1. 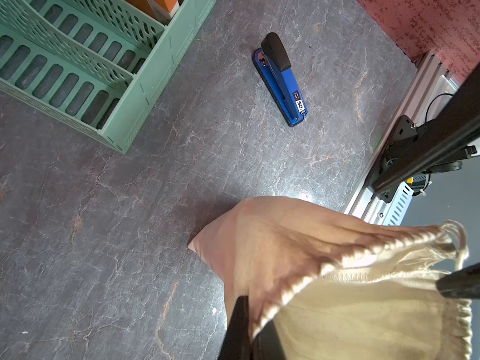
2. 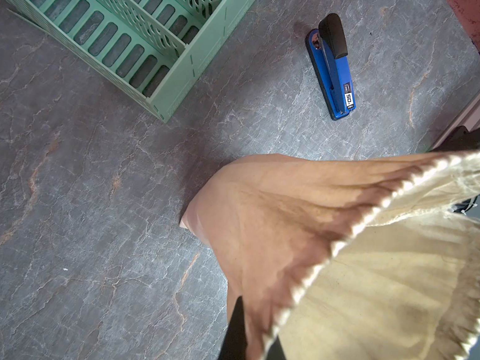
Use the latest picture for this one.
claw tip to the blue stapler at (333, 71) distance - 15 inches
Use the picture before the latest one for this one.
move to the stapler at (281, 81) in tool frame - right by 2 inches, up by 3 inches, forward by 14 inches
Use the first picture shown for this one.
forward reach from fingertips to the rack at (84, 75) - 12 inches
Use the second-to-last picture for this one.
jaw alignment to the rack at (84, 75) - left by 10 inches, up by 3 inches
